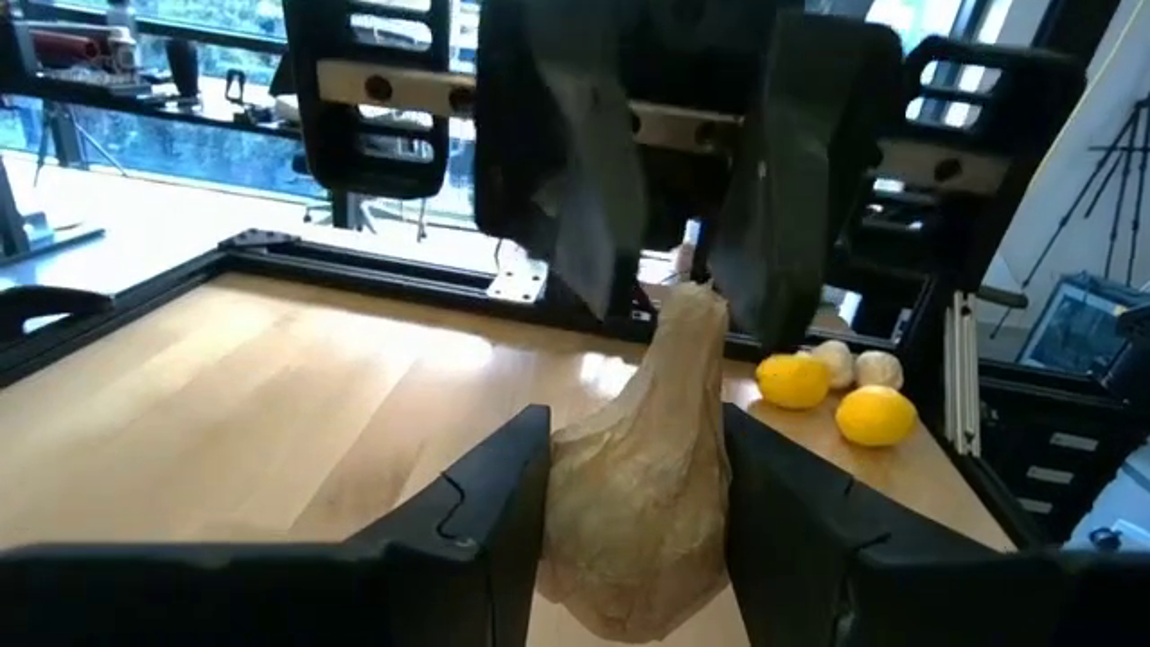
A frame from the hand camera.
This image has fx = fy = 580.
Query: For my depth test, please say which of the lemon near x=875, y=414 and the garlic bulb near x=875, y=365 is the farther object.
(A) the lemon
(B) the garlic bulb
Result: B
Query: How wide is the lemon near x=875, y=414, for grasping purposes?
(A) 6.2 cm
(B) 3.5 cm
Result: A
